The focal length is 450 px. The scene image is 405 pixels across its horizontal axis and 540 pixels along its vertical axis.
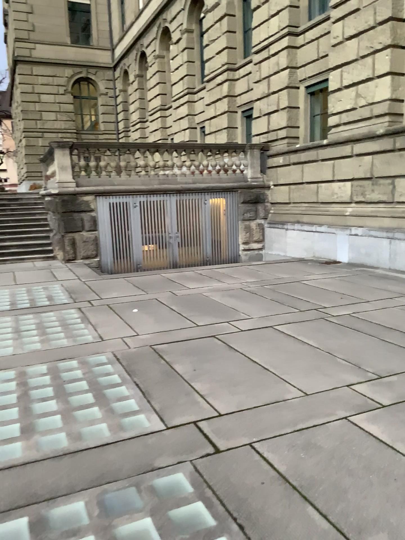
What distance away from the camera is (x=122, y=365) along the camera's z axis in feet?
13.4

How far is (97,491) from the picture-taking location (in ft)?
7.68

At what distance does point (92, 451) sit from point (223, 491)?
0.88m

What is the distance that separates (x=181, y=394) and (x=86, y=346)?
1546mm

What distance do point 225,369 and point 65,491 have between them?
1875 millimetres

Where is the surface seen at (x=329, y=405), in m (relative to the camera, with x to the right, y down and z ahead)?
(0.91, 1.01, 3.20)

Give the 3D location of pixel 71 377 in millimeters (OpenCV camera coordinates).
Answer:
(-1108, 969, 3820)

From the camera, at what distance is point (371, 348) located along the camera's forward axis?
4.32m

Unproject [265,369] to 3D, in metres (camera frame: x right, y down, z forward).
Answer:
(0.56, 0.92, 3.92)

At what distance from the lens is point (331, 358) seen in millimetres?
4102

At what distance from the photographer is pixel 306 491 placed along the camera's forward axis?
7.50ft

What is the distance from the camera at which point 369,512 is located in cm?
213

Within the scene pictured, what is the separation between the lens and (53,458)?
8.70ft

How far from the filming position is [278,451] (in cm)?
266

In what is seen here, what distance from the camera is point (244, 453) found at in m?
2.64

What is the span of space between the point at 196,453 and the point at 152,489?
0.40 meters
